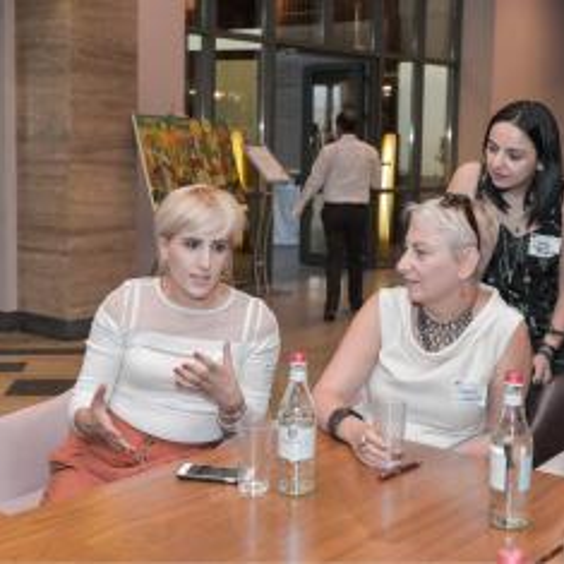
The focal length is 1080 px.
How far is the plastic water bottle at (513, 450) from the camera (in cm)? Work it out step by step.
Opposite edges: (510, 371), (510, 530)
Actual span across the line of sight: about 28.8 cm
Apparent span = 530 - 371 = 159 px
Depth = focal length * actual span / apparent span = 1080 * 28.8 / 159 = 195.6 cm
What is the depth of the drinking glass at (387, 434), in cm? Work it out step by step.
Opposite edges: (388, 397), (388, 471)
Actual span across the line of sight: about 15.3 cm
Apparent span = 471 - 397 = 74 px
Depth = focal length * actual span / apparent span = 1080 * 15.3 / 74 = 223.3 cm
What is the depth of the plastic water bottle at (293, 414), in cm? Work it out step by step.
Opposite edges: (296, 352), (296, 496)
Actual span across the line of sight: about 28.0 cm
Apparent span = 496 - 352 = 144 px
Depth = focal length * actual span / apparent span = 1080 * 28.0 / 144 = 210.0 cm
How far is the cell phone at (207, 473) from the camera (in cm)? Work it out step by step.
Opposite edges: (176, 470), (238, 476)
Actual span across the line of sight: about 12.5 cm
Apparent span = sqrt((238 - 176)^2 + (476 - 470)^2) = 62 px
Depth = focal length * actual span / apparent span = 1080 * 12.5 / 62 = 217.7 cm
